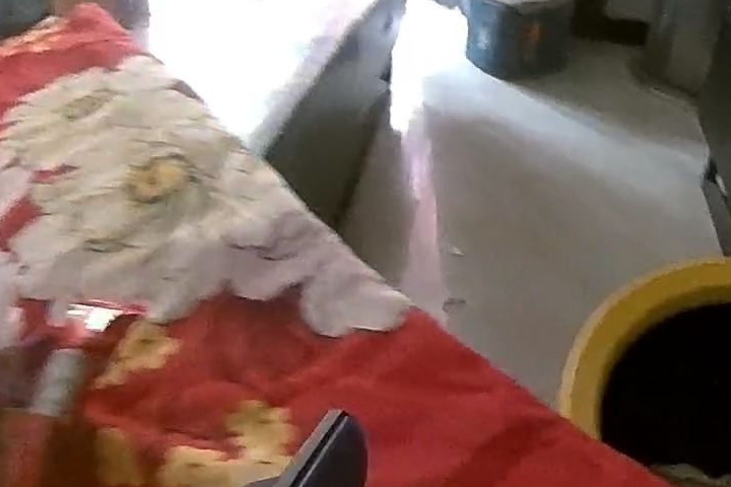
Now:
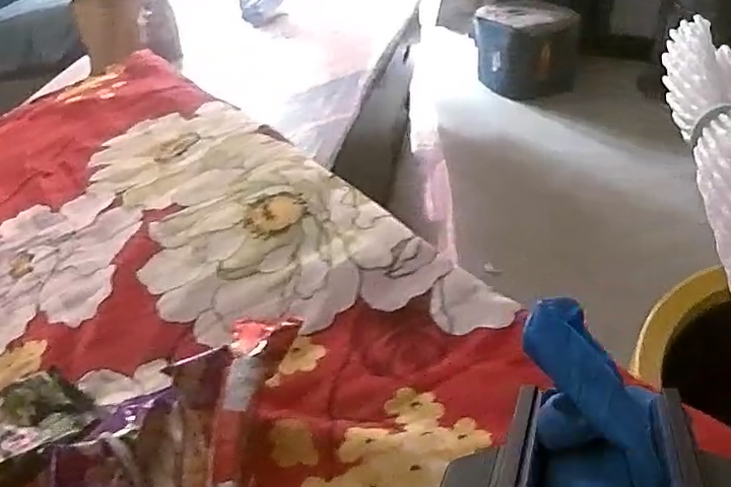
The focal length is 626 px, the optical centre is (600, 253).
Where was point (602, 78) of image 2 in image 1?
[594, 61]
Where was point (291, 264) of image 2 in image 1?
[163, 238]
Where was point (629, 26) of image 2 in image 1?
[625, 9]
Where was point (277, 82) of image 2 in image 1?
[246, 46]
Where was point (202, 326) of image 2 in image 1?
[59, 306]
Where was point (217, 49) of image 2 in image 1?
[187, 9]
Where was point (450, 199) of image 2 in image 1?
[431, 178]
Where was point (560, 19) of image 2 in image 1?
out of view
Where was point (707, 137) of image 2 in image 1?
moved
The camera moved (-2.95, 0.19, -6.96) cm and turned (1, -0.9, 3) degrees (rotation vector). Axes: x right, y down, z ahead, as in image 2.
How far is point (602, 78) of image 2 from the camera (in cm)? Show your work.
Same point in image 1: (594, 61)
Lens distortion: small
Without the rotation = (594, 61) rotated by (-1, 0.9, -3) degrees = (594, 73)
Parallax in x = 594 - 602 = -8 px, too small to triangulate
Depth: about 205.9 cm
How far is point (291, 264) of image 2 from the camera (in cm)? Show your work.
Same point in image 1: (163, 238)
Lens distortion: too large to triangulate
Depth: about 30.4 cm
